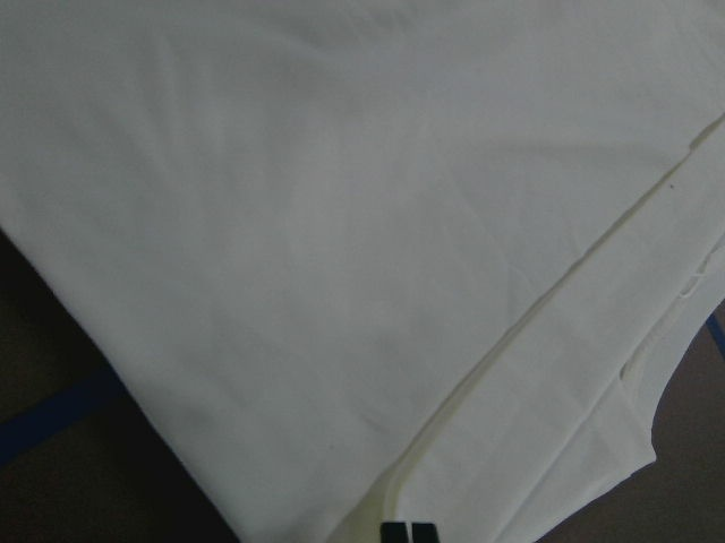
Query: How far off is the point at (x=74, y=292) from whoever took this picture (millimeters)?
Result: 155mm from the camera.
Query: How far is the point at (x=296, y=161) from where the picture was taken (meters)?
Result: The point at (x=296, y=161) sits about 0.195m away.
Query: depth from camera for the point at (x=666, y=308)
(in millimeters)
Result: 277mm, roughly.
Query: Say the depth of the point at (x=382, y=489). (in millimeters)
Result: The camera is 191mm from the point at (x=382, y=489).
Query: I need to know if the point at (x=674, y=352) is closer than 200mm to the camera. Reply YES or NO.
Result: NO.
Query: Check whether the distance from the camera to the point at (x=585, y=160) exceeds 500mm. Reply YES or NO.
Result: NO.
